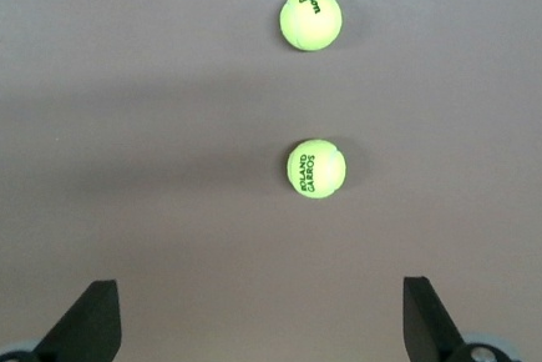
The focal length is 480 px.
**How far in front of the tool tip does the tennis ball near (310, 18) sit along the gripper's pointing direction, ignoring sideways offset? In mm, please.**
361

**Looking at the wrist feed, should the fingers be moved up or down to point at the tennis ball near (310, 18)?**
up

